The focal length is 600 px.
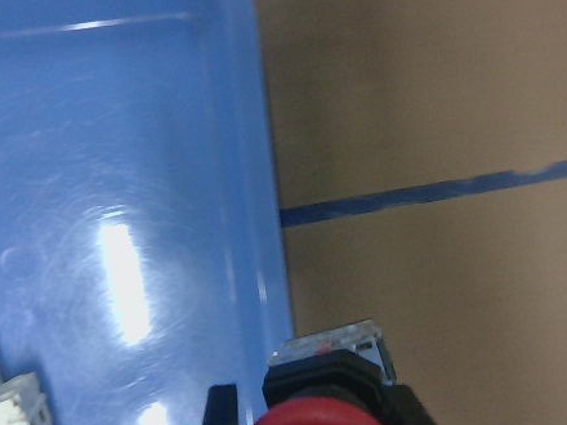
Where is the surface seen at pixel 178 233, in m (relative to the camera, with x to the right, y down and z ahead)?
(-0.056, 0.011, 0.315)

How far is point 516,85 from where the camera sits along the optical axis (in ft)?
1.118

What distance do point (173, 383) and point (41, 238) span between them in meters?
0.103

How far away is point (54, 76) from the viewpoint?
299 millimetres

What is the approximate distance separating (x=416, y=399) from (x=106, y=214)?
0.213 metres

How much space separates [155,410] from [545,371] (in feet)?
0.745

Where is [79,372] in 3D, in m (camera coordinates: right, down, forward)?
(-0.108, 0.084, 0.312)

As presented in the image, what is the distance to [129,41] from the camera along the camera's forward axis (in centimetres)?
30.2

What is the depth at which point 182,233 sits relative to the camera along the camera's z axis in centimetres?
31.6

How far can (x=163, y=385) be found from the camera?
0.320m

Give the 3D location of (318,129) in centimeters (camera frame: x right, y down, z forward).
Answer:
(1.9, -4.5, 32.4)

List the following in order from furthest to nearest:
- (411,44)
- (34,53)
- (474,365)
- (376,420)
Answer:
(474,365) > (411,44) > (34,53) > (376,420)

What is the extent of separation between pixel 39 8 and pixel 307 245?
18.0 cm

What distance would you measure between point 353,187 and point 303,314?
7.6 cm

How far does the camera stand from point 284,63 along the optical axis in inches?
12.51

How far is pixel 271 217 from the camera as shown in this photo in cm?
29.5

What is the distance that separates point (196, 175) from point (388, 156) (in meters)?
0.106

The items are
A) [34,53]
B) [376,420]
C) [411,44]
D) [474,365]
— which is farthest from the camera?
[474,365]

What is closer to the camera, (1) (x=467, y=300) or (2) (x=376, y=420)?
(2) (x=376, y=420)

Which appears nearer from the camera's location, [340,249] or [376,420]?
[376,420]

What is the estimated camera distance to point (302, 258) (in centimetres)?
32.8

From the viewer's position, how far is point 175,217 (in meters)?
0.314
